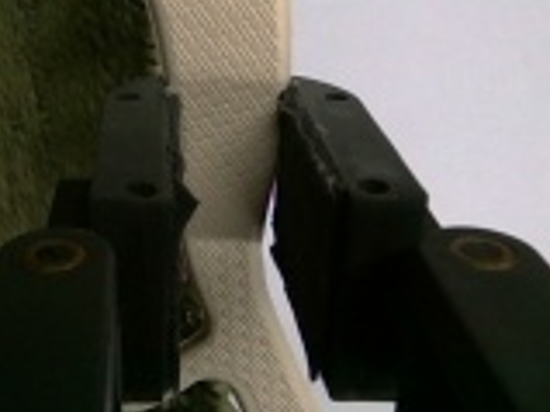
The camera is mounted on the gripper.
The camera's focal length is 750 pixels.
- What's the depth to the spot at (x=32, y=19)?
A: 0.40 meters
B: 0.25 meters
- B: 0.25 meters
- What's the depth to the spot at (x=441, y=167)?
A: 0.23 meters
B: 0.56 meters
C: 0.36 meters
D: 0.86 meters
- C: 0.36 meters
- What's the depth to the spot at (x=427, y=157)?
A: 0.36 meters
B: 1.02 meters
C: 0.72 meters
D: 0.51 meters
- A: 0.36 meters
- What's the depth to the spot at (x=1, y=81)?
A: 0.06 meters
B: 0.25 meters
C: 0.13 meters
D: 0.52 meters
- B: 0.25 meters
